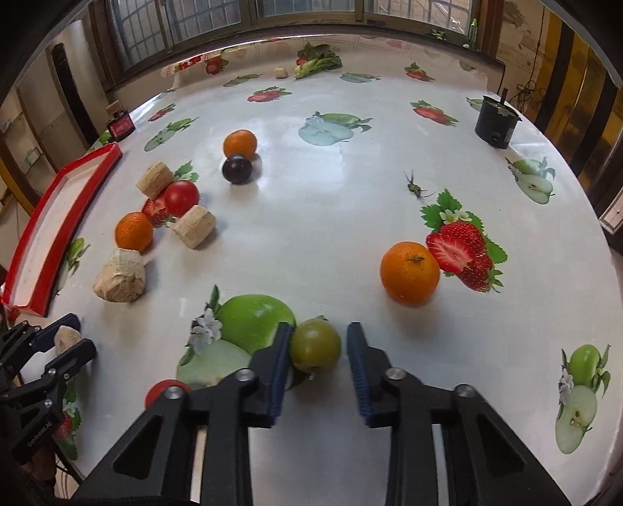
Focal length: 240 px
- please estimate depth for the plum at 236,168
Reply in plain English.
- The camera is 7.1 inches from the plum at 236,168.
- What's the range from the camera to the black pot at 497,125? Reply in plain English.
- Estimated at 8.3 inches.
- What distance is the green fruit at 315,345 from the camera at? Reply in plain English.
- Maybe 4.2 inches.
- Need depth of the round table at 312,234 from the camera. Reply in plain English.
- It's 6.5 inches away.
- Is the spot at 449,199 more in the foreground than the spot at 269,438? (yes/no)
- No
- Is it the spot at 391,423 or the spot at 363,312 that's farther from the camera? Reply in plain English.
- The spot at 363,312 is further.
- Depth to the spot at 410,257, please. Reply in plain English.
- Close to 4.7 inches.
